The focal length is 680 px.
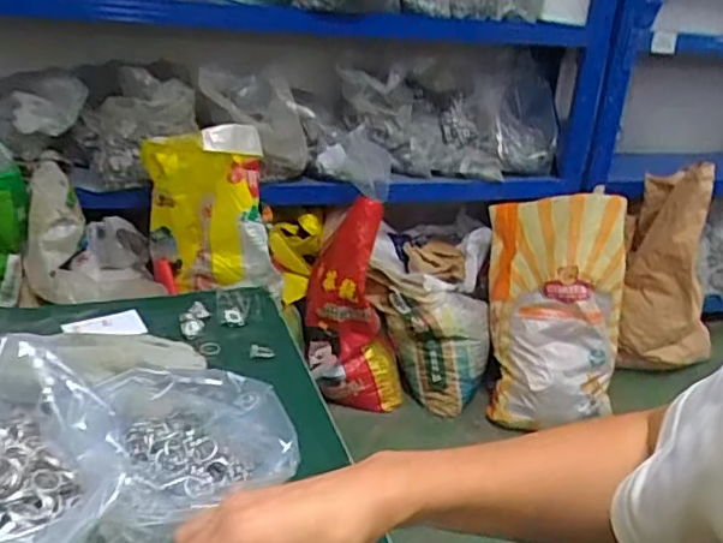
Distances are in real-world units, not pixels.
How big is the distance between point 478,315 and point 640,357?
587 mm

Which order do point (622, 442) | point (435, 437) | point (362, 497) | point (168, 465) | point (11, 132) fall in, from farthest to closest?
point (435, 437) > point (11, 132) > point (168, 465) > point (622, 442) > point (362, 497)

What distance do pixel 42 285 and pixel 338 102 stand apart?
0.935 metres

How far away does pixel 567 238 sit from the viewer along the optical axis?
6.002ft

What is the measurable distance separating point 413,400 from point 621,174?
0.997 m

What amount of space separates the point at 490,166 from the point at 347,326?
66.6cm

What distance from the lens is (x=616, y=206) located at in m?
1.750

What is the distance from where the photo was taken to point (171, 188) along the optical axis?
158.6 centimetres

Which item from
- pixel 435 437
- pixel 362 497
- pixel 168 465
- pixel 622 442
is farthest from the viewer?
pixel 435 437

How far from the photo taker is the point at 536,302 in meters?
1.862

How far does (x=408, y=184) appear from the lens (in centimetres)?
191.5

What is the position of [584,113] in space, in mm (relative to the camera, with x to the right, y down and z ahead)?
(686, -486, 2079)

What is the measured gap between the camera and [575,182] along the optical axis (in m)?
2.143

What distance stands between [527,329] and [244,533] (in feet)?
5.090

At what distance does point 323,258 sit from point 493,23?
0.804 metres

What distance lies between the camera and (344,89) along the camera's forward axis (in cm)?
190.2

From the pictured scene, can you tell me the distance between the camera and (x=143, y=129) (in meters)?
1.736

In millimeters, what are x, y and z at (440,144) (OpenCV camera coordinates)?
(243, -392, 2087)

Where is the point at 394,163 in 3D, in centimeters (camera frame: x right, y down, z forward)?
(9.7, -31.6, 198.6)

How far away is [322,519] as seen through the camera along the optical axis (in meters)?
0.355

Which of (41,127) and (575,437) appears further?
(41,127)

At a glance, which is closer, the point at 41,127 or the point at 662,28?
the point at 41,127

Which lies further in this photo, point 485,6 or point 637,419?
point 485,6
